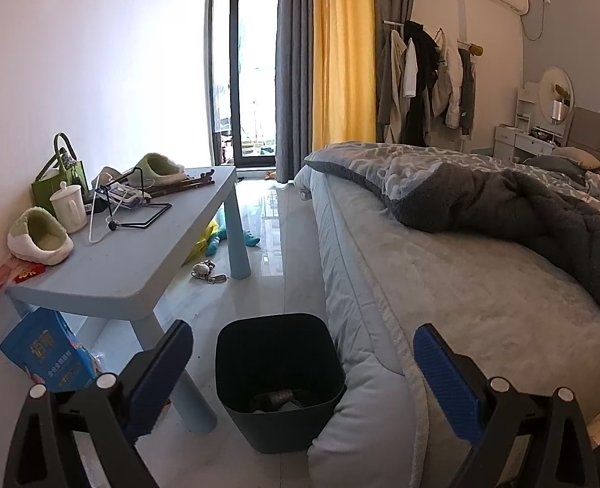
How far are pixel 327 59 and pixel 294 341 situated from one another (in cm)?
193.0

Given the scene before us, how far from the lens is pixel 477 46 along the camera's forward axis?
61.01 inches

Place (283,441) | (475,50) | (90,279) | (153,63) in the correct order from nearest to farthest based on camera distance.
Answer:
1. (90,279)
2. (283,441)
3. (153,63)
4. (475,50)

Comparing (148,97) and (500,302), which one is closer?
(500,302)

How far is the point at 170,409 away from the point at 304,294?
25.09 inches

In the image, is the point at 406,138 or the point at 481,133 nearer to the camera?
the point at 406,138

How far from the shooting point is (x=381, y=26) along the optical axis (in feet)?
5.146

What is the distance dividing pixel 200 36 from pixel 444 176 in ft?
7.407

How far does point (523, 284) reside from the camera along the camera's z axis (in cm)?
37.4

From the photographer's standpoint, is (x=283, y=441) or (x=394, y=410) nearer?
(x=394, y=410)

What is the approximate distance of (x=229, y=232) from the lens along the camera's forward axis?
105.3cm

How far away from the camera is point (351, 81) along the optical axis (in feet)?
5.902

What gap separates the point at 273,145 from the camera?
2415 mm

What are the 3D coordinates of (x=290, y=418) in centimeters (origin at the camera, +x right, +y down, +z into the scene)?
(-1.6, 28.0, 38.3)

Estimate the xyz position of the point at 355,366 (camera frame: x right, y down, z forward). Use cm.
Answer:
(8.0, 17.9, 37.2)

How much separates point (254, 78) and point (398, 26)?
1280 millimetres

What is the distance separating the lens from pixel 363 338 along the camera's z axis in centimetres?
38.3

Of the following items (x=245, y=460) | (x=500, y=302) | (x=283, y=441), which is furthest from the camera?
(x=245, y=460)

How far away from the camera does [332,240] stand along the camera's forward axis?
2.293ft

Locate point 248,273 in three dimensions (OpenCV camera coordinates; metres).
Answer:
(-0.215, 0.121, 1.142)

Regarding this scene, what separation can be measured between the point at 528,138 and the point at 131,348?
114.99 inches

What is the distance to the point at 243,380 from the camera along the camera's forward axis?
60.8 centimetres

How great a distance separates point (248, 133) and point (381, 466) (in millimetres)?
2539
